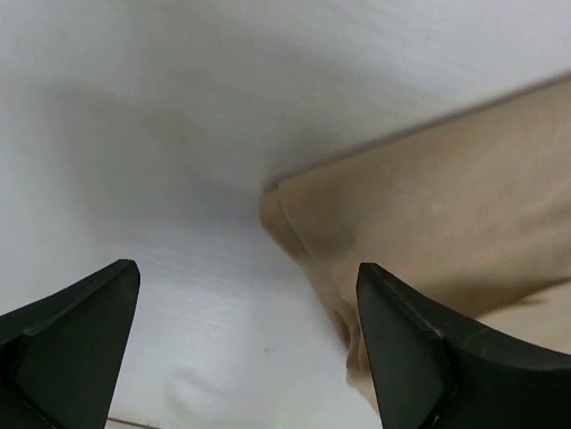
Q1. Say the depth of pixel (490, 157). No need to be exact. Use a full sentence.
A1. In camera coordinates, pixel (490, 157) has a depth of 142 mm.

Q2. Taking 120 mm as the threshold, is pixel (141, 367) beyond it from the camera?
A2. Yes.

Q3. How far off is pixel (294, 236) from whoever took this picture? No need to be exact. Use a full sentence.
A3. Pixel (294, 236) has a depth from the camera of 160 mm.

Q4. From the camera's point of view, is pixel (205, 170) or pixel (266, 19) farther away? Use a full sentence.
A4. For pixel (266, 19) versus pixel (205, 170), the deeper object is pixel (205, 170).

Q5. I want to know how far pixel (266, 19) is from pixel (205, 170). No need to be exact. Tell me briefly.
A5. Straight-line distance, pixel (266, 19) to pixel (205, 170): 56 mm.

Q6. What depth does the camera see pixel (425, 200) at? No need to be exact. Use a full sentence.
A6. Looking through the camera, pixel (425, 200) is about 154 mm away.

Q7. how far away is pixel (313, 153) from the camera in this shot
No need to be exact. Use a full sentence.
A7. In camera coordinates, pixel (313, 153) has a depth of 148 mm.

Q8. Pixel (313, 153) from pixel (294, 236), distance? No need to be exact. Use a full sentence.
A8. The distance separating pixel (313, 153) and pixel (294, 236) is roughly 31 mm.

